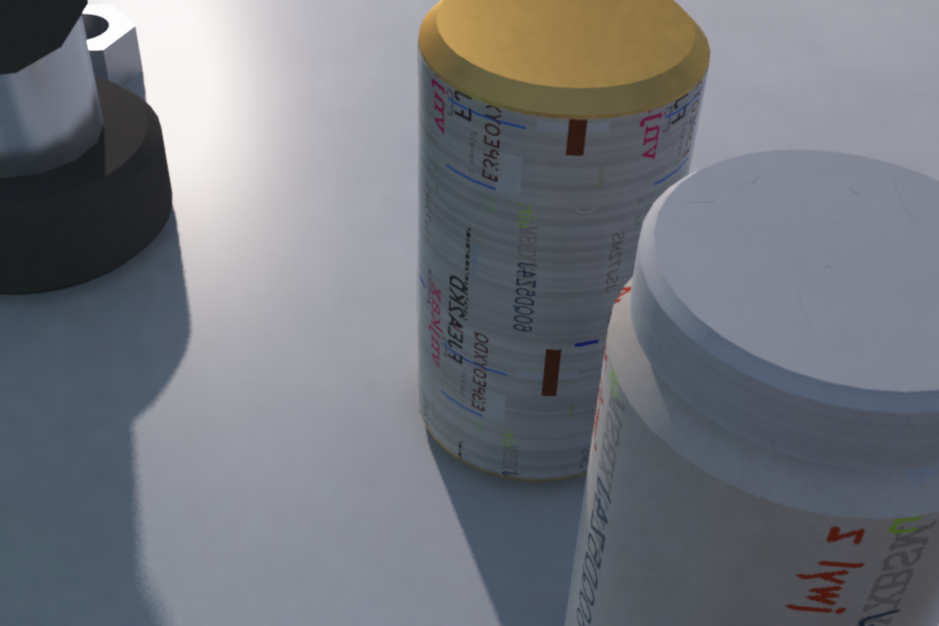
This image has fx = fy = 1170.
How far away does pixel (51,483) sit from the point where this was shot in millimetres? Leave out the unit.
314
Distance to pixel (796,145) exceeds distance to the can located at (538,209) by how much in millimetres? Leave out the unit.
197
nearer the camera? pixel (571,534) or pixel (913,536)
pixel (913,536)
Tell me the distance from the viewpoint to pixel (377,503). Report lengths in millimetres. Leave out the unit.
312
